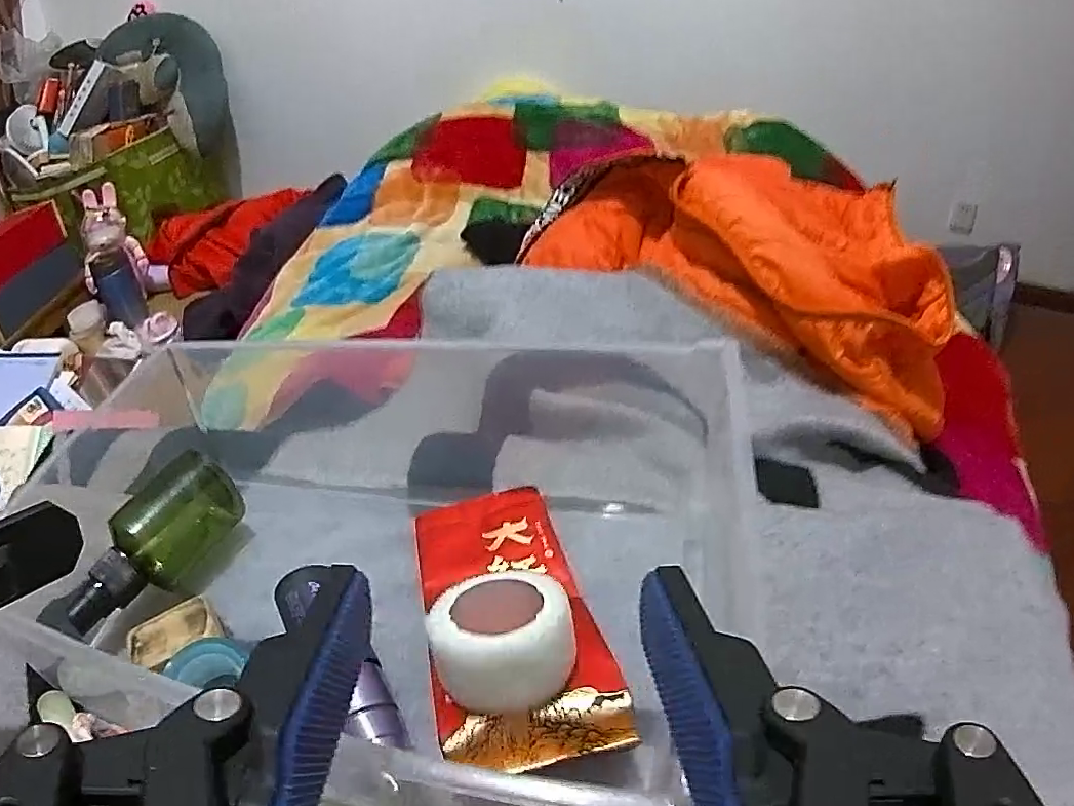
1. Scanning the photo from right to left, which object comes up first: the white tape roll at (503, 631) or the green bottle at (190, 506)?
the white tape roll
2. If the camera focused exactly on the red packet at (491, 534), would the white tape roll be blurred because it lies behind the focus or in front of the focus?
in front of the focus
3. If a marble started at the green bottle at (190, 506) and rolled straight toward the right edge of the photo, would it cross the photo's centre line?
yes
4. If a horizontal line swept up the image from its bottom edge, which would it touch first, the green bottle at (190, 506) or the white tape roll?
the white tape roll
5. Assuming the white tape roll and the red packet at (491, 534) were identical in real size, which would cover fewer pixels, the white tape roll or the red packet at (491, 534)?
the red packet
